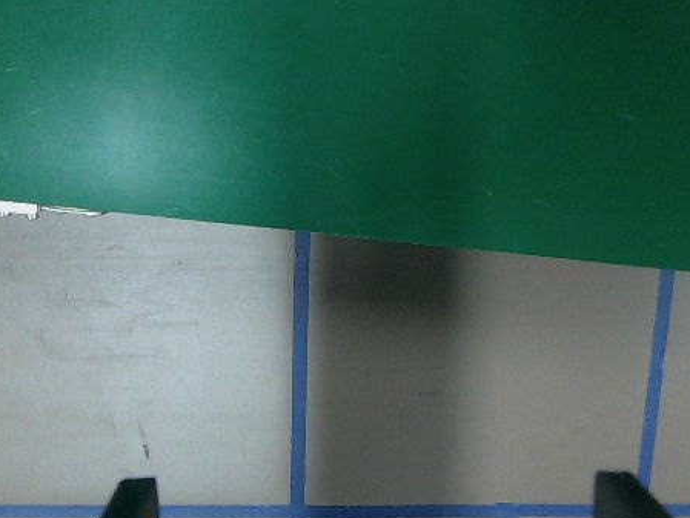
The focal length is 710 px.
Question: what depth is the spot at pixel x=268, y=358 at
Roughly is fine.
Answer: 47 centimeters.

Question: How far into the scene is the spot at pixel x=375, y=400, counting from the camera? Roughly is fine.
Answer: 48 centimeters.

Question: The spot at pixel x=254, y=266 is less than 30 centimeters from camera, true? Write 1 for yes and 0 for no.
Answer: 0

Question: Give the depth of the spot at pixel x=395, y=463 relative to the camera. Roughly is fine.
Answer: 50 centimeters.

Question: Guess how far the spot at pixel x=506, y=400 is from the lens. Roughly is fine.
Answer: 49 centimeters.

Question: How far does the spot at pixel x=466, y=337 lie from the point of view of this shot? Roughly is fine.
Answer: 48 centimeters.

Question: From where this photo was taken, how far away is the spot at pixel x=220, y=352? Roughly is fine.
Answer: 47 centimeters.

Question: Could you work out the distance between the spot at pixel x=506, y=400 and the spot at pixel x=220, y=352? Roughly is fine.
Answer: 20 centimeters.

